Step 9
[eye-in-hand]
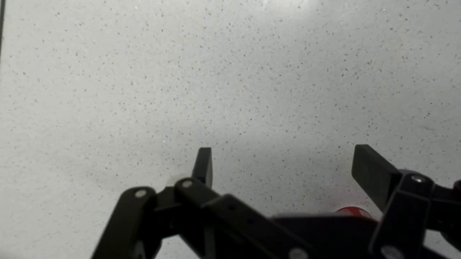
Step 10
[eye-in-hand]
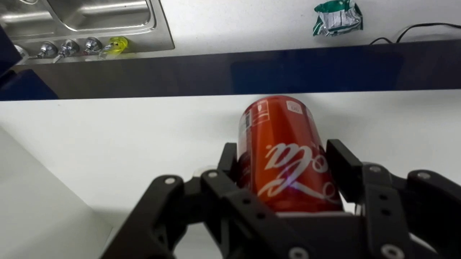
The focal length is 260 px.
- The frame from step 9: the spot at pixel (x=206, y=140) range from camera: 13.3 inches.
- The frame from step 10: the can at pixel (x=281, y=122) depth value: 6.2 inches.
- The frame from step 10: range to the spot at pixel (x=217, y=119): 9.9 inches.
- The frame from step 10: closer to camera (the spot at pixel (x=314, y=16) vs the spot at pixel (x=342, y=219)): The spot at pixel (x=342, y=219).
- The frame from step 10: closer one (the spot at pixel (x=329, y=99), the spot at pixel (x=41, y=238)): The spot at pixel (x=329, y=99).
